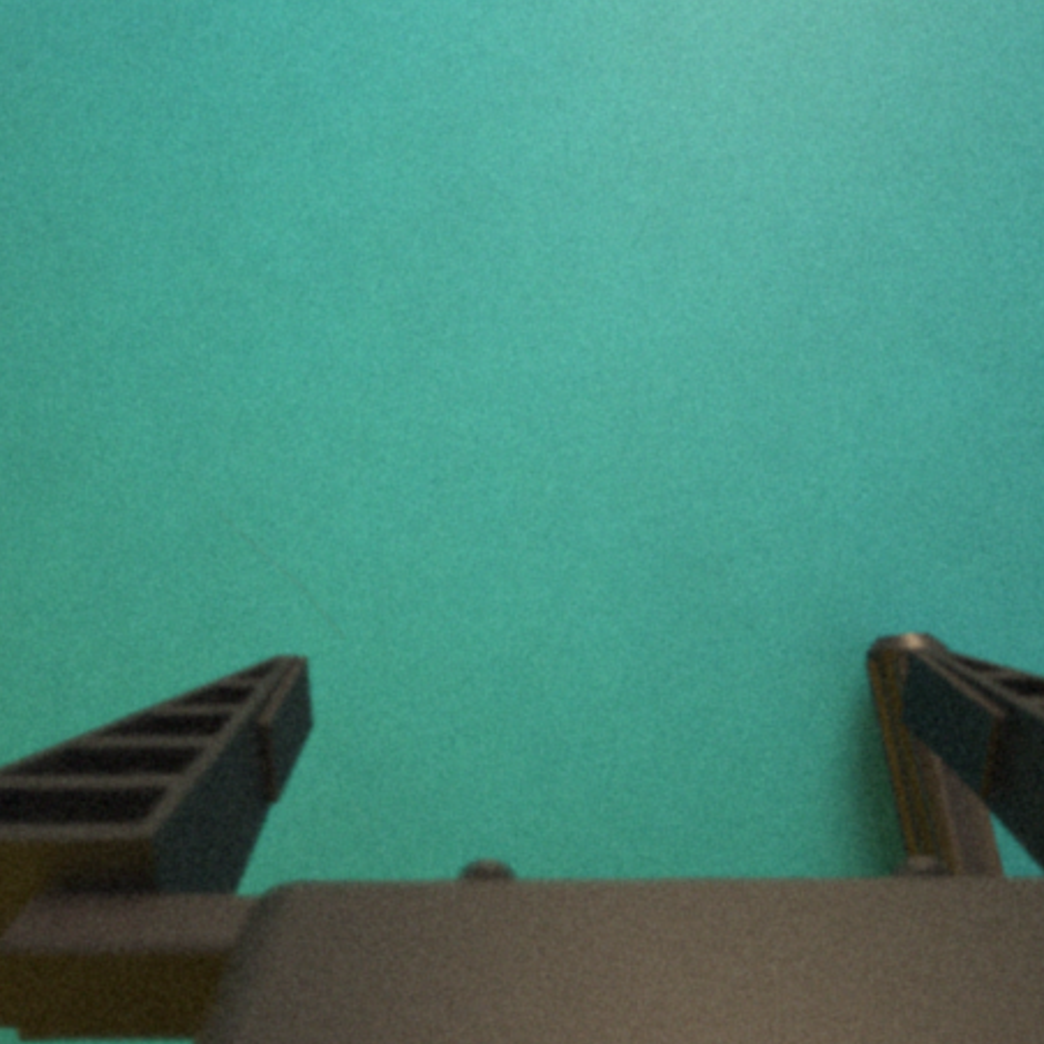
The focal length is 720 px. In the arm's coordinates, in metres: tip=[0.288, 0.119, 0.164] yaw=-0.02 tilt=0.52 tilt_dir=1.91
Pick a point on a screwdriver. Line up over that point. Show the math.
Screwdriver: pixel (922, 779)
Going straight down, the gripper lands at: (622, 685)
Error right in the picture ≈ 0.059 m
Error up in the picture ≈ -0.019 m
Picture right, in the arm's axes = (cos(yaw), sin(yaw)) = (cos(-0.02), sin(-0.02)) = (1.000, -0.020)
Picture up, in the arm's axes = (-sin(yaw), cos(yaw)) = (0.020, 1.000)
Move = error right · picture right + error up · picture up = 0.059 · (1.000, -0.020) + (-0.019) · (0.020, 1.000) = (0.059, -0.020) m
Goal = tip + move = (0.288, 0.119) + (0.059, -0.020) = (0.347, 0.099) m
Length of the move = √(0.059² + (-0.020)²) = 0.062 m
Lined up before moving (within 0.02 m)? 0.062 ≥ 0.02, so no
